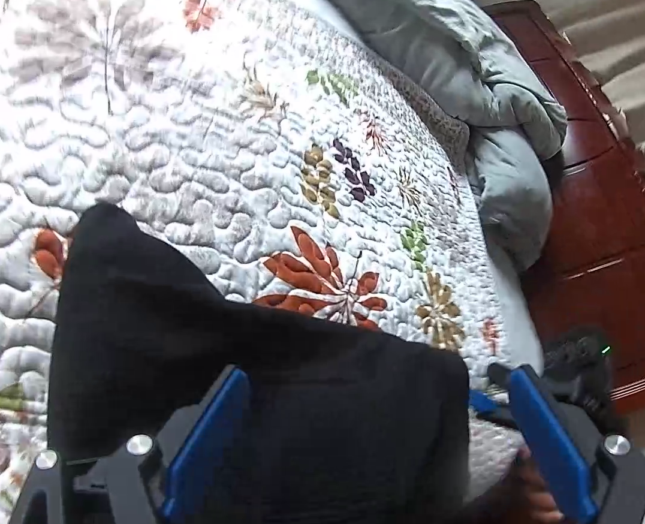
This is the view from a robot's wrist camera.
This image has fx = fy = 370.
> How much more distant from the viewpoint is the floral quilt at [184, 120] than point [101, 400]?
0.151 metres.
> So is point [487, 353] further from the camera than 0.4 metres, would you say?
Yes.
> How far away from the viewer does point [621, 246] sit?
0.884 metres.
> Report the point-to-point distance between point [93, 129] and the floral quilt at [184, 120].
0.087 metres.
> Find the depth of point [93, 129].
0.216 metres.
> how far past point [581, 448] is point [629, 82], depth-wise
0.846 metres.
> Tell me the distance from the viewpoint to point [430, 315].
0.460 metres.
